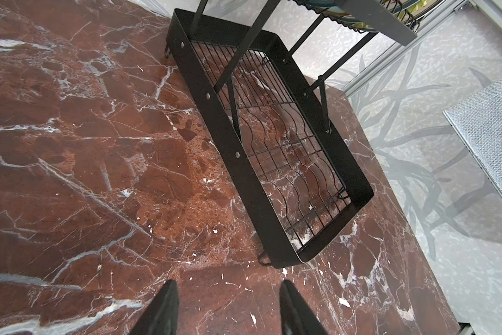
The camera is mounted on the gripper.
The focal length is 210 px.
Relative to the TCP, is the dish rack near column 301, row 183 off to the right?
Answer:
yep
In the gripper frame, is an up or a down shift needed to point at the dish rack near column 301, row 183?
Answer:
You'd move down.
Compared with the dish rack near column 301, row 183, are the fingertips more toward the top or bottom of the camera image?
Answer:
The fingertips are nearer the bottom of the camera image than the dish rack near column 301, row 183.
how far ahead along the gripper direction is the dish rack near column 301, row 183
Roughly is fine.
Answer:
The dish rack near column 301, row 183: 32 centimetres.
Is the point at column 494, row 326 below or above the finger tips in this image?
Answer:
In the image, the point at column 494, row 326 is below the finger tips.
